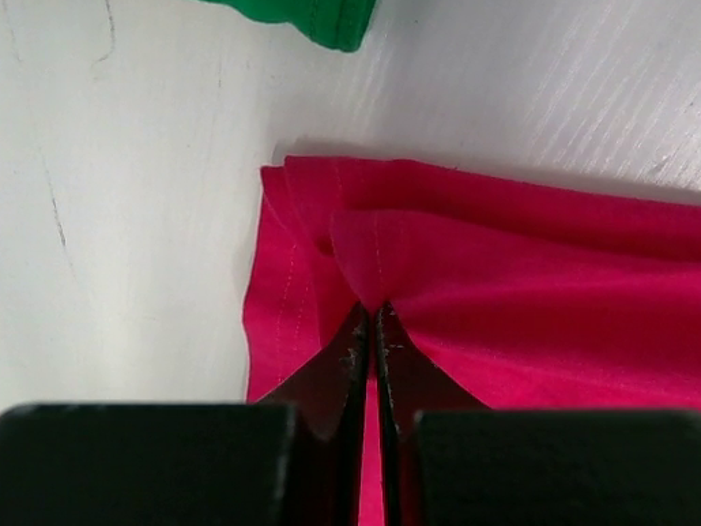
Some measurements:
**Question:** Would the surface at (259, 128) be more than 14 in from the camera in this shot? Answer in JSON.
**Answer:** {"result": false}

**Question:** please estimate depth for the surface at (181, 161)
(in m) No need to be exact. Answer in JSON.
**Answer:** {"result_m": 0.18}

